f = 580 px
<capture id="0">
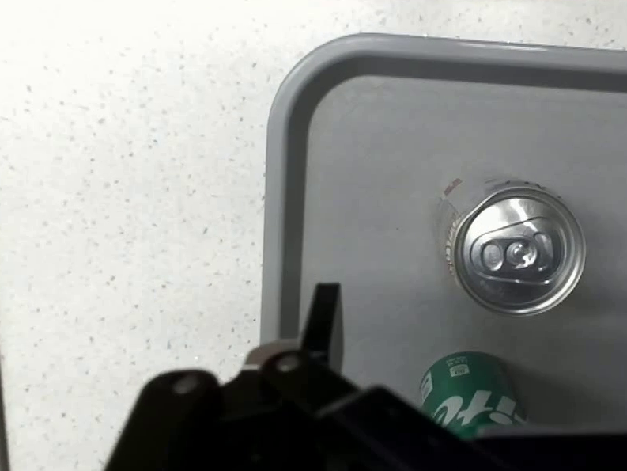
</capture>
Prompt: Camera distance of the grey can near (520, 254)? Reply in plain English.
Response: The grey can near (520, 254) sits 22.5 centimeters from the camera.

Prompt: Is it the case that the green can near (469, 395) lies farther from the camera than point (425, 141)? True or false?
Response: false

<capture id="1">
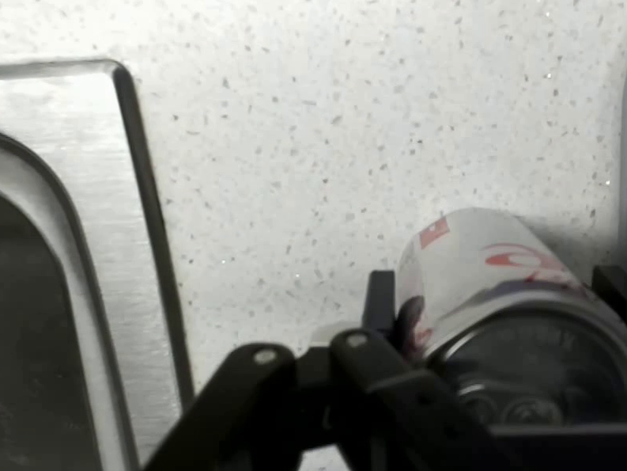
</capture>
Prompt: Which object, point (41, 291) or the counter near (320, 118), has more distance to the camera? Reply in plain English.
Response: In terms of distance to the camera, between point (41, 291) and the counter near (320, 118) the larger belongs to point (41, 291).

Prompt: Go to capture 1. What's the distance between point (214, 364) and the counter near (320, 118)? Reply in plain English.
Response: Going straight from point (214, 364) to the counter near (320, 118) covers 11.1 centimeters.

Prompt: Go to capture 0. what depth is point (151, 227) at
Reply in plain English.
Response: Point (151, 227) lies at roughly 35.9 centimeters from the camera.

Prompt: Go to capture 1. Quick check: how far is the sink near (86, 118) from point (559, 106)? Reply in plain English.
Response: In the real scene, the sink near (86, 118) and point (559, 106) are separated by 18.0 centimeters, point to point.

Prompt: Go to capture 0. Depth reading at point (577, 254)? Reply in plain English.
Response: The scene depth at point (577, 254) is 22.2 centimeters.

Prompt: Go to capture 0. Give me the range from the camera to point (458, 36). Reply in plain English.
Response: Point (458, 36) appears at a camera distance of 31.6 centimeters.

